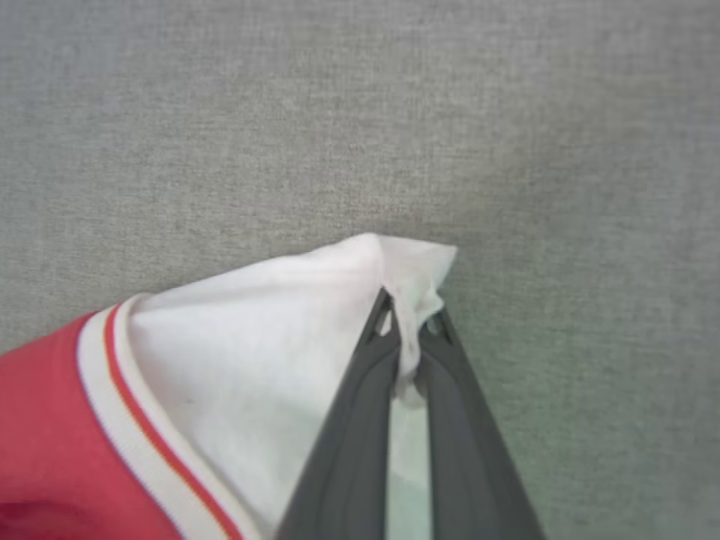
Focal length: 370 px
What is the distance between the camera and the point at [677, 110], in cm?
Its depth is about 9.5 centimetres.
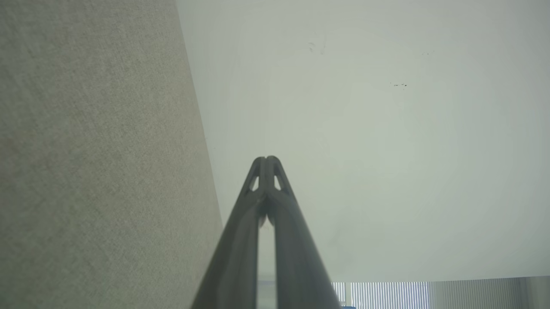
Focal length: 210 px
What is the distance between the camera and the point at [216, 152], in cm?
Its depth is about 70.0 centimetres.
